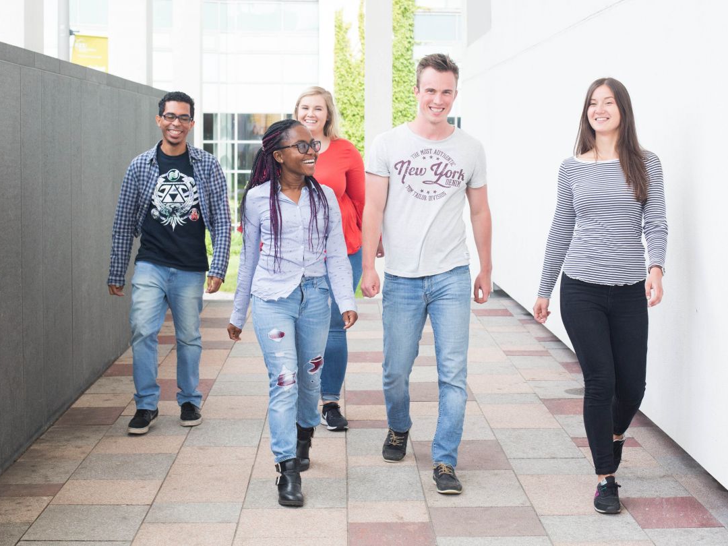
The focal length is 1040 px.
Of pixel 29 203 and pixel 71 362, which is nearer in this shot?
pixel 29 203

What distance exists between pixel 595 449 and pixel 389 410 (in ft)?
3.56

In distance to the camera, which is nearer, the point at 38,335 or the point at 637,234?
the point at 637,234

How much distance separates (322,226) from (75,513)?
62.7 inches

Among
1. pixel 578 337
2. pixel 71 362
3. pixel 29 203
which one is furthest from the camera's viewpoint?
pixel 71 362

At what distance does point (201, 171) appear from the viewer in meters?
5.57

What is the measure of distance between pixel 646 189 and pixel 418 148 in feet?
3.26

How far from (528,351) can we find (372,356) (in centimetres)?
122

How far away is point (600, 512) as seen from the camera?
4.33 meters

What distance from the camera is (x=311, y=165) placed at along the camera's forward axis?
4529 mm

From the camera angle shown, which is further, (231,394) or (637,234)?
(231,394)

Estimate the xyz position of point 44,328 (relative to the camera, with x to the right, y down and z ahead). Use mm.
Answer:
(-1692, 294, 5493)

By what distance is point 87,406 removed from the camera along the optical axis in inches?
243

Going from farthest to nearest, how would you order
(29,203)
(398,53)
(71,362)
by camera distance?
(398,53) > (71,362) > (29,203)

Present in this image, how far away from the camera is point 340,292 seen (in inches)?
182

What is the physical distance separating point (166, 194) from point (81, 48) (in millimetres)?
13340

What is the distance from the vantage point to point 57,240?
226 inches

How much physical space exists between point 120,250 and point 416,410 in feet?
6.35

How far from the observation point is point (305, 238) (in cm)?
452

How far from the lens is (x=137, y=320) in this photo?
553cm

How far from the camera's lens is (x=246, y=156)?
28.9 meters

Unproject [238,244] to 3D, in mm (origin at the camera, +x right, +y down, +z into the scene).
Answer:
(-3127, -713, 25804)

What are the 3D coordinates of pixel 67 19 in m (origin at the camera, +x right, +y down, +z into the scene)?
(-2.61, -2.24, 9.15)
